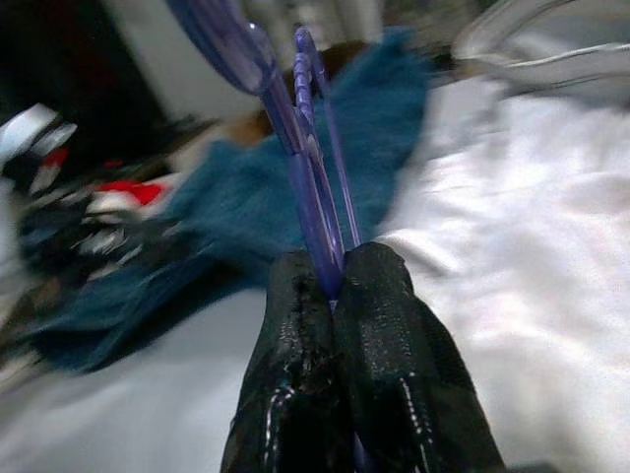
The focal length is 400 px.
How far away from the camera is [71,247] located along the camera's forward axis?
1.112ft

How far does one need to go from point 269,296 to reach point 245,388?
0.068ft

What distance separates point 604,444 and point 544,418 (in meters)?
0.019

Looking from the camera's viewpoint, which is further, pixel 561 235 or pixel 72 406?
pixel 72 406

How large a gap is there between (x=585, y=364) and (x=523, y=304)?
0.122 ft

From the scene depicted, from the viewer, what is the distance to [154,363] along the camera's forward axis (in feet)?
0.943

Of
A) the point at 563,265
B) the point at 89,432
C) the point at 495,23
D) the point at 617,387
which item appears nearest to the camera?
the point at 617,387

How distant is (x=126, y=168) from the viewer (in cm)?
68.6

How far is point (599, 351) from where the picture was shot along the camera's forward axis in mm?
146

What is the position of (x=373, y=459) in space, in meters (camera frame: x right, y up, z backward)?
(0.009, -0.032, -0.056)

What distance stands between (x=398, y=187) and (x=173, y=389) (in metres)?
0.223

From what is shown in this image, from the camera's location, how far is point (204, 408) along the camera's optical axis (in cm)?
24.1

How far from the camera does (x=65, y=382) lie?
291 mm

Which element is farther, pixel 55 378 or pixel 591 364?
pixel 55 378

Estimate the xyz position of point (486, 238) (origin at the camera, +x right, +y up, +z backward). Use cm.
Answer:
(9.8, -0.4, -22.3)

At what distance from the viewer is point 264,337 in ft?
0.214

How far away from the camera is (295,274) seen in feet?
0.261

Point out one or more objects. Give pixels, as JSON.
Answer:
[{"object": "purple hanger", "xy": [300, 147]}]
